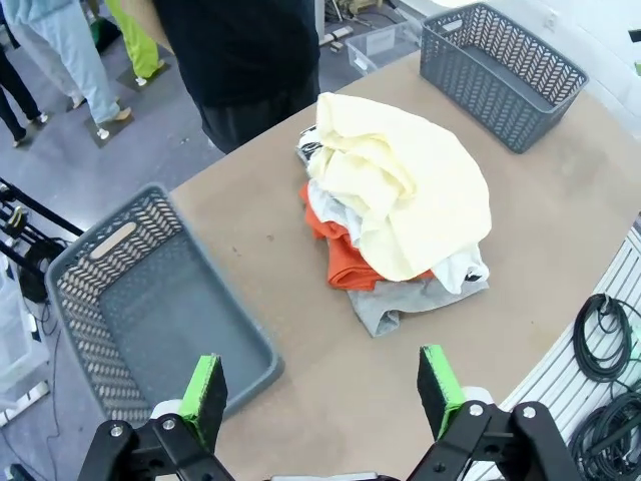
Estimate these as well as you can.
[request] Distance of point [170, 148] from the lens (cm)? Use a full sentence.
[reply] The camera sees point [170, 148] at a depth of 177.5 cm.
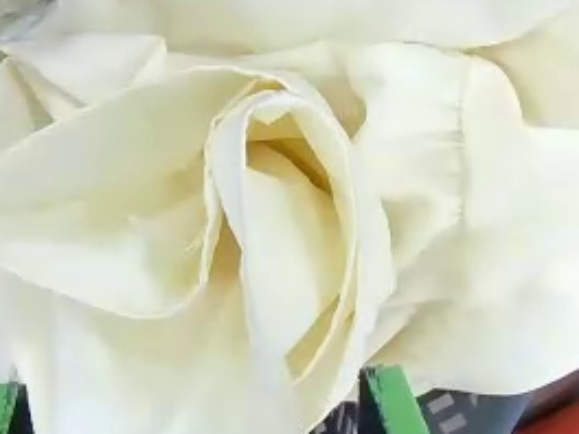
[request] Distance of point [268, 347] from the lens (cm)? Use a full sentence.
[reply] The camera sees point [268, 347] at a depth of 18.4 cm.
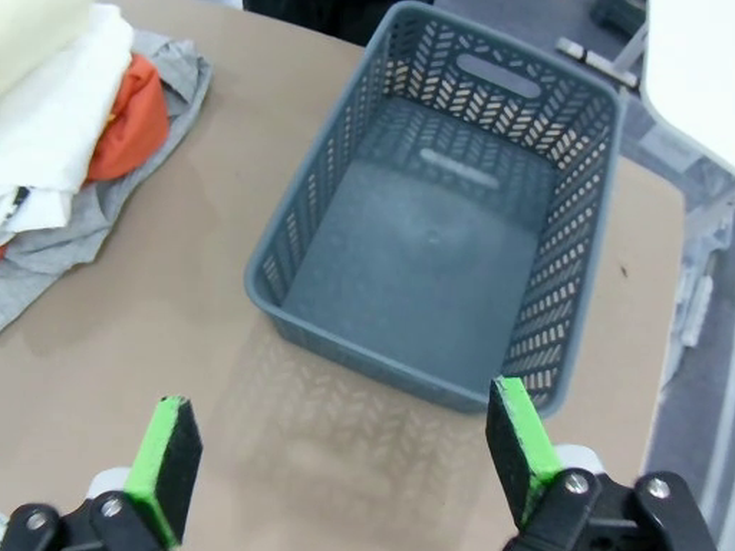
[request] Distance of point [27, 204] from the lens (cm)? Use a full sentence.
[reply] The camera sees point [27, 204] at a depth of 35.4 cm.
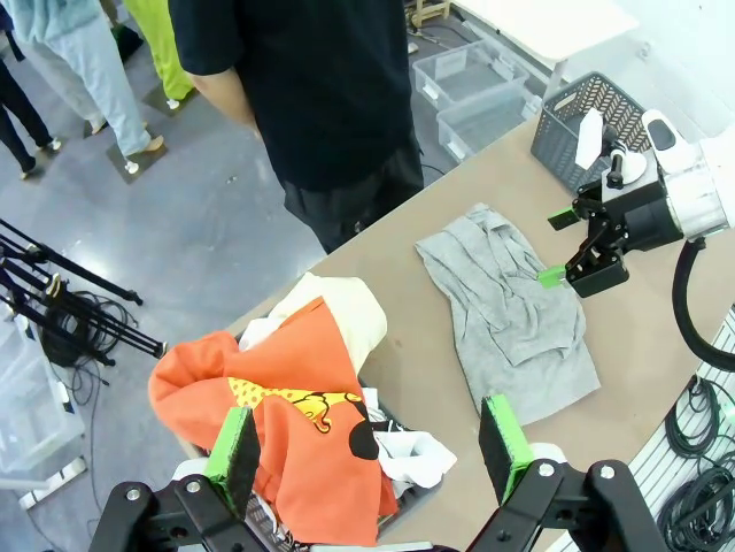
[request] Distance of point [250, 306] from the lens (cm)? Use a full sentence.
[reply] The camera sees point [250, 306] at a depth of 158.6 cm.
